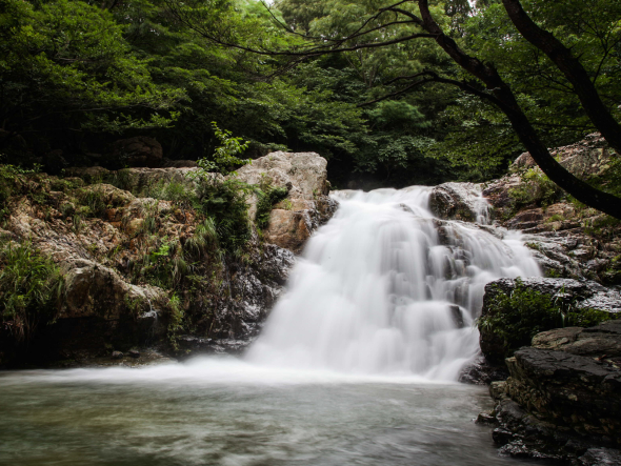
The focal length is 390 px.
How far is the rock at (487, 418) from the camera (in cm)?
403.9
